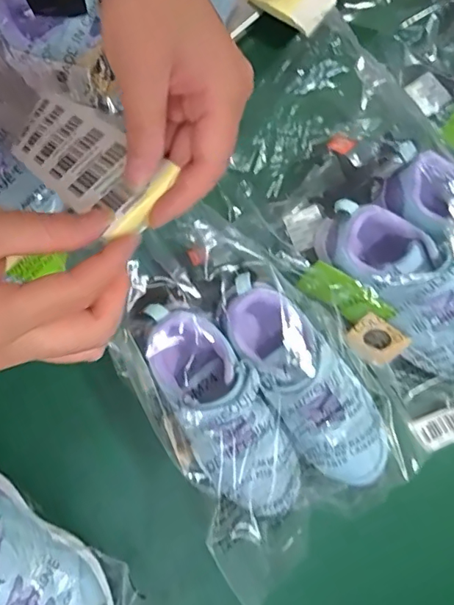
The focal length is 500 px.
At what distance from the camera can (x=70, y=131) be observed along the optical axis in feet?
0.95

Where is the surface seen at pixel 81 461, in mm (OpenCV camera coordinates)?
(-131, 139, 460)

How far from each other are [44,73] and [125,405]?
0.31 m

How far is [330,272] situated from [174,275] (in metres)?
0.14

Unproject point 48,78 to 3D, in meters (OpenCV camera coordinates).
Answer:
(-0.163, -0.204, 0.420)

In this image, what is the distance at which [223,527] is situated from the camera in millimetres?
414

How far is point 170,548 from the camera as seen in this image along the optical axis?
1.503 feet

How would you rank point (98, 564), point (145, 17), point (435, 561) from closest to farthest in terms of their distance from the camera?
1. point (145, 17)
2. point (98, 564)
3. point (435, 561)

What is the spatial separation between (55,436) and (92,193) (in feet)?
0.93

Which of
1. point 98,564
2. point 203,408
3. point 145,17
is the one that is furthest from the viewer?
point 98,564

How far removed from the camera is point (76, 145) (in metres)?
0.28

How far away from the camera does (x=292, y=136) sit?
418 millimetres

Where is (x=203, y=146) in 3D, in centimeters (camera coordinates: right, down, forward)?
(-1.1, -7.6, 23.4)

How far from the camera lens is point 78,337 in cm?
24.0

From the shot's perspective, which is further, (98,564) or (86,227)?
(98,564)

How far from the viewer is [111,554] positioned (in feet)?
1.48

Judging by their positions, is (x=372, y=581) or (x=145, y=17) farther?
(x=372, y=581)

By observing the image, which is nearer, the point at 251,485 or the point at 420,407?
the point at 251,485

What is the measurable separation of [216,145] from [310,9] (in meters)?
0.34

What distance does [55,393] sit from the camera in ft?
1.51

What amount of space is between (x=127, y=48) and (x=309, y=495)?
37.4 centimetres

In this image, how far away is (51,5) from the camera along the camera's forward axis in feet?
0.81

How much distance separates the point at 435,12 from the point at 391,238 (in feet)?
0.72
